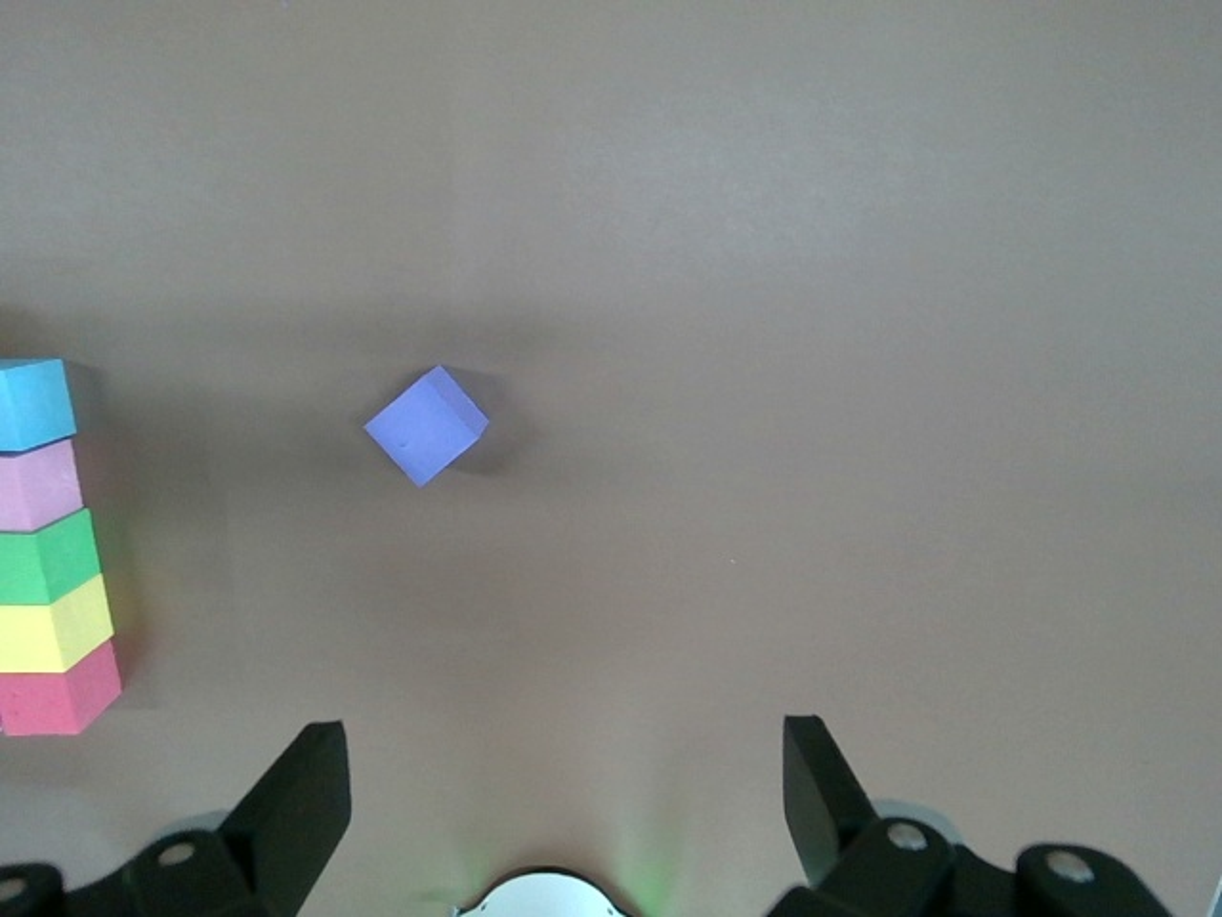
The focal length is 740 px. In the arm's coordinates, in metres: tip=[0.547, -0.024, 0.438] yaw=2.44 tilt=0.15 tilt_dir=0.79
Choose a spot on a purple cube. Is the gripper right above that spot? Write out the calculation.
Purple cube: at (430, 425)
Spot straight below the gripper: (602, 388)
Offset right in the picture: about -0.124 m
Offset up in the picture: about -0.014 m
Picture right, in the arm's axes = (cos(yaw), sin(yaw)) = (cos(2.44), sin(2.44)) = (-0.764, 0.645)
Picture up, in the arm's axes = (-sin(yaw), cos(yaw)) = (-0.645, -0.764)
Move = offset right * picture right + offset up * picture up = -0.124 * (-0.764, 0.645) + (-0.014) * (-0.645, -0.764) = (0.104, -0.069) m
Goal = tip + move = (0.547, -0.024) + (0.104, -0.069) = (0.651, -0.093) m
Length of the move = sqrt(0.104^2 + (-0.069)^2) = 0.125 m
Lined up (within 0.02 m)? 0.125 >= 0.02, so no
